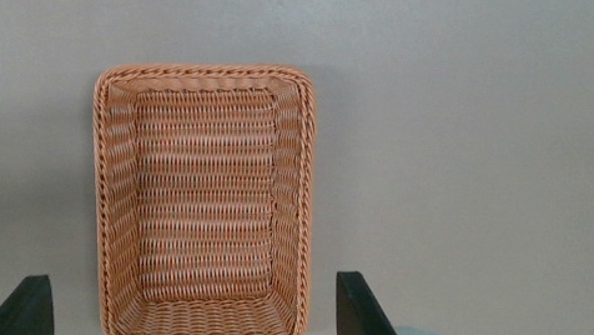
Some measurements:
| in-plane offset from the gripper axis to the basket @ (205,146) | 1.1 centimeters to the left; 4.0 centimeters down |
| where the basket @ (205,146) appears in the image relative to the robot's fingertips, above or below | above |
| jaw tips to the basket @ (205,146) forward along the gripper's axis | 42.8 centimeters |
